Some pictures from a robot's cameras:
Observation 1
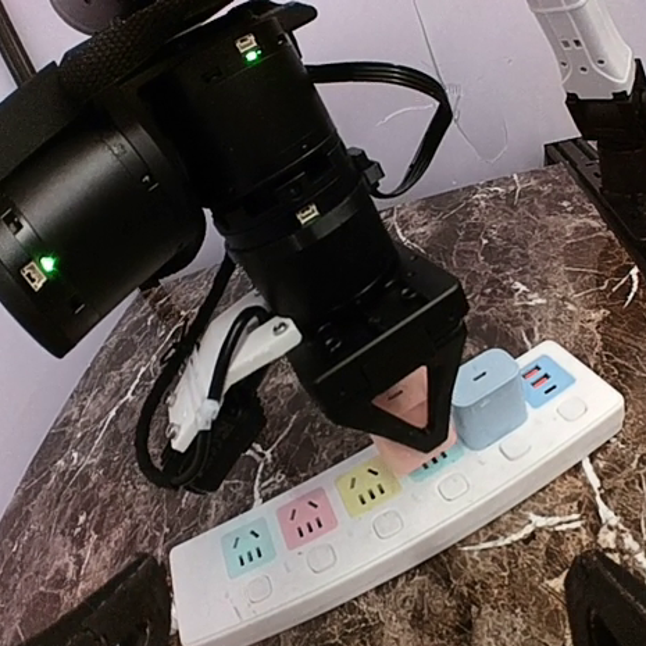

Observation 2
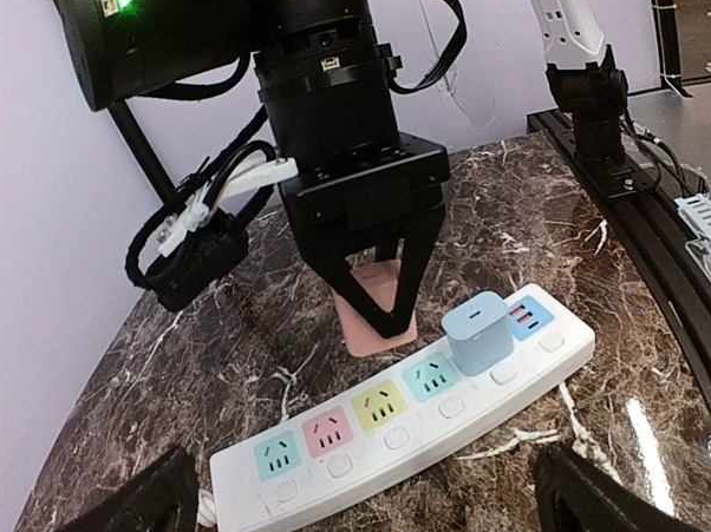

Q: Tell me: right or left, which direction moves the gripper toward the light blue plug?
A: Right.
